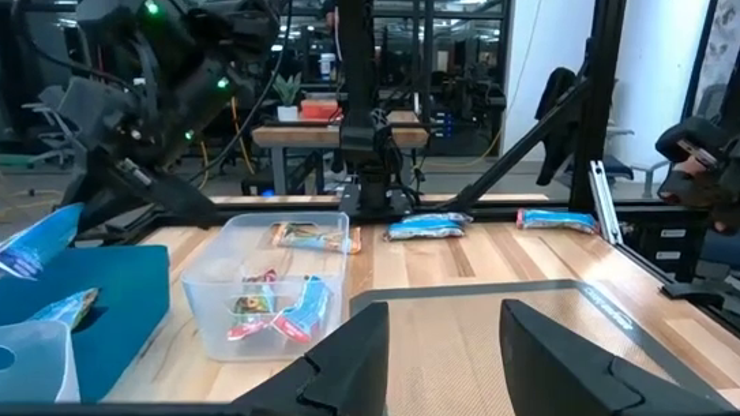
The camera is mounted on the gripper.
The distance from the fingertips to the bin at (26, 374) is 34.0 cm.
